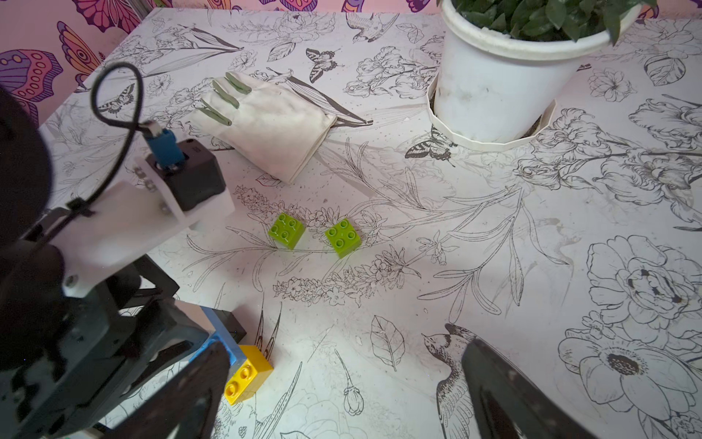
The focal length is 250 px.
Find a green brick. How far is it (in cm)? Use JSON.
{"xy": [344, 240], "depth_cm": 28.4}
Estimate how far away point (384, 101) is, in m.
0.394
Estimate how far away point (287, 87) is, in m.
0.440
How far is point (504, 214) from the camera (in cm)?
29.2
